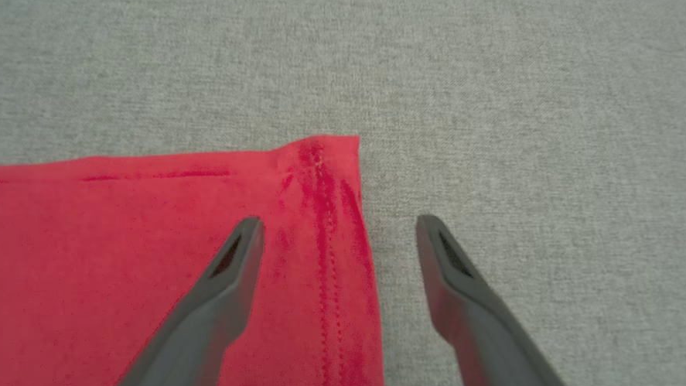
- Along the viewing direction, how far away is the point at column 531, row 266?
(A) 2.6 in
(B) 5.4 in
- (B) 5.4 in
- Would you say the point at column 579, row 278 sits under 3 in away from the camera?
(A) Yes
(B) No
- (B) No
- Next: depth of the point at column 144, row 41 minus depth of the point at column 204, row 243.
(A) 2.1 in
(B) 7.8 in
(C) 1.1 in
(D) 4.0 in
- (C) 1.1 in
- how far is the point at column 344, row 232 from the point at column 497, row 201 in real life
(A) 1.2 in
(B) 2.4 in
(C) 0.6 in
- (B) 2.4 in
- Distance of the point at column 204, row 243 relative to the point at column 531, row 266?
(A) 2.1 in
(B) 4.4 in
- (B) 4.4 in
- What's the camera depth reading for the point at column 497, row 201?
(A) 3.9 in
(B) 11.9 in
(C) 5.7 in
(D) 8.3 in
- (C) 5.7 in
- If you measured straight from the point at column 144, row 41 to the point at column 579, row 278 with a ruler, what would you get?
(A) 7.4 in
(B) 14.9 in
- (A) 7.4 in
